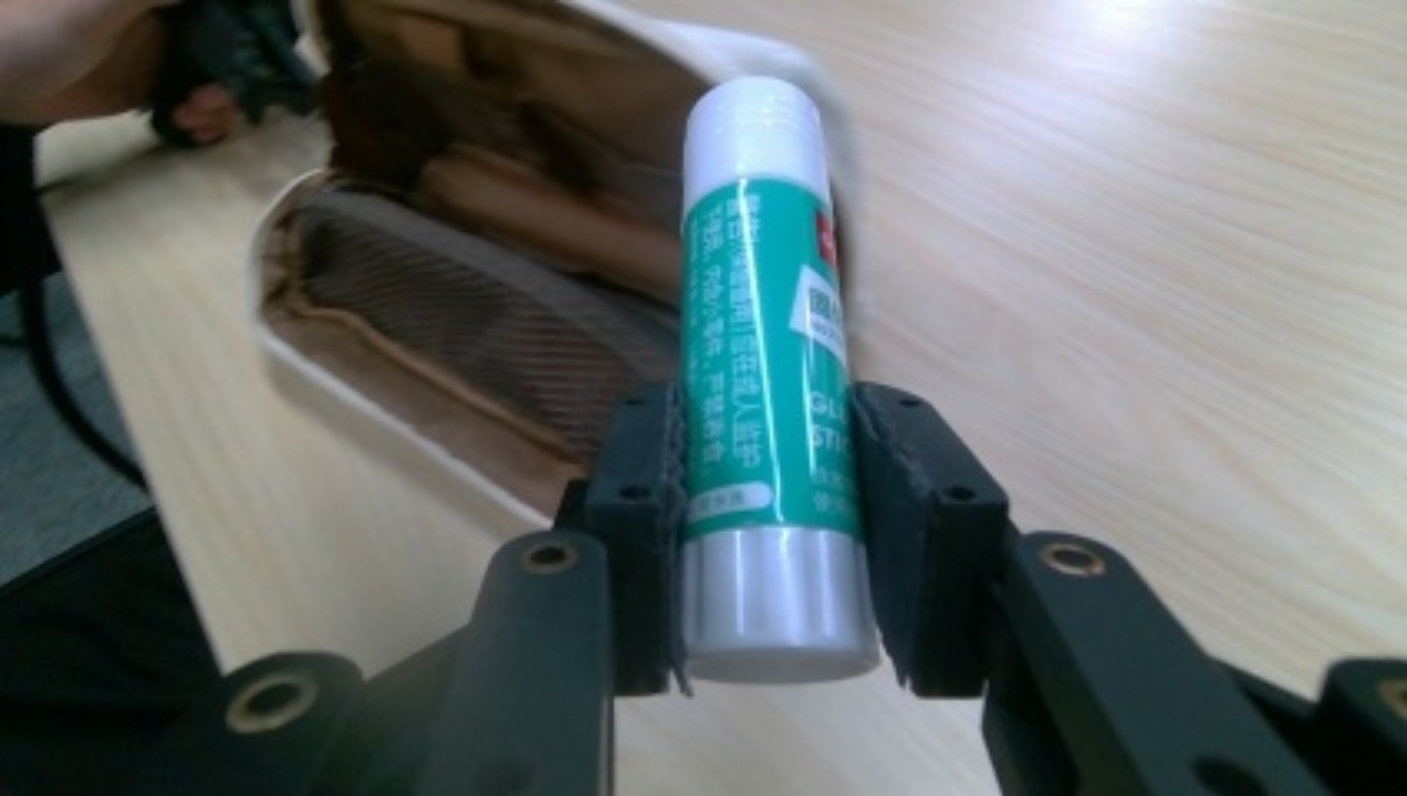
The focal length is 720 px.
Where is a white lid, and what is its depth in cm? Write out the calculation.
Pixel: (754, 137)
Edge pixels: (683, 143), (819, 140)
Size in pixels = sqrt((819 - 683)^2 + (143 - 140)^2) = 136 px
Physical size: about 2.8 cm
Depth = focal length * physical size / size in pixels = 720 * 2.8 / 136 = 14.8 cm
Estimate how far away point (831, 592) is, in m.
0.082
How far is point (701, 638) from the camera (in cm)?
8.2
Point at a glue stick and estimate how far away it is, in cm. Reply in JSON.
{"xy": [774, 598], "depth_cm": 8.1}
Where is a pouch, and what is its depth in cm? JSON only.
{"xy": [466, 260], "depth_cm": 22.1}
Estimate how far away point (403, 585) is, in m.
0.214
